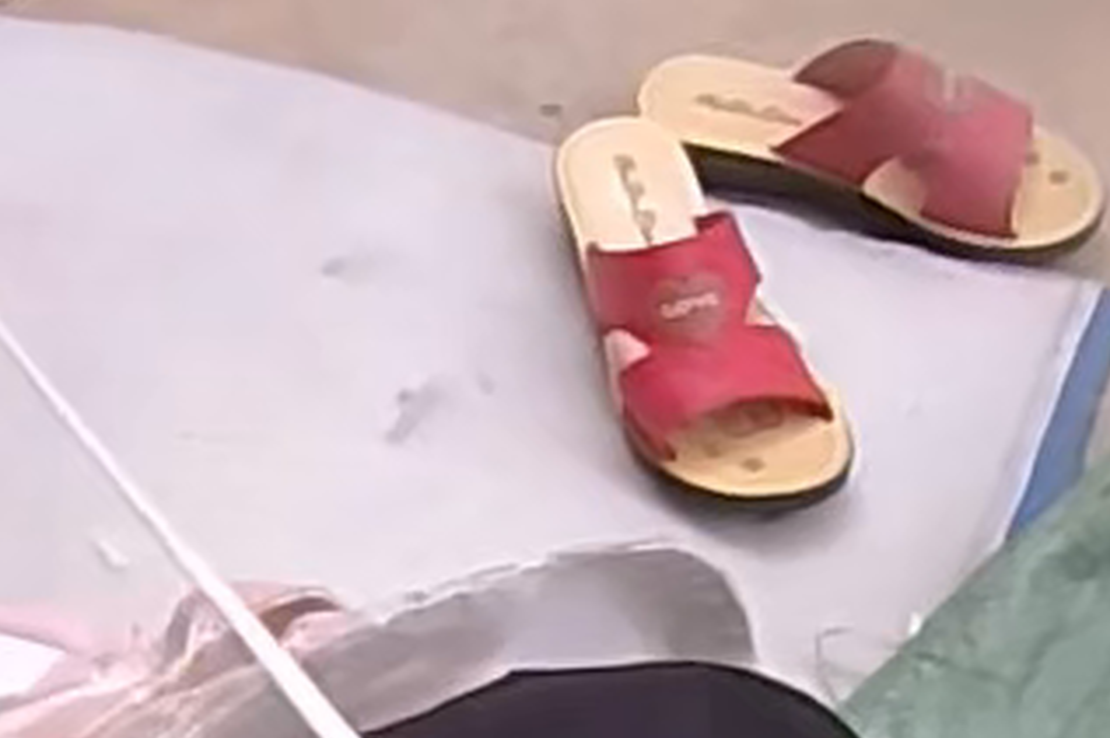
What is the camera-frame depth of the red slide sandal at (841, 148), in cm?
99.9
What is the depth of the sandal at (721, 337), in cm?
92.4
